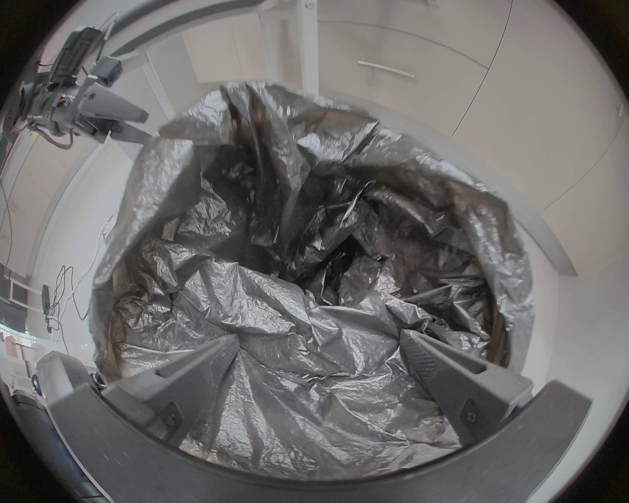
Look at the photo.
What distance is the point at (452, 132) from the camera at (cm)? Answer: 31.7 centimetres, roughly.
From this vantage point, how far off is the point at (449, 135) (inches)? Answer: Around 12.9 inches.
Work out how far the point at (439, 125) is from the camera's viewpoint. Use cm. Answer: 32.8 centimetres, roughly.
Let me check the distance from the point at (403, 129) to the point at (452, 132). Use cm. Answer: I'd say 16.5 centimetres.
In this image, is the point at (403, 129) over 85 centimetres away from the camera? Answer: no
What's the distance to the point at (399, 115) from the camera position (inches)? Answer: It's about 15.1 inches away.
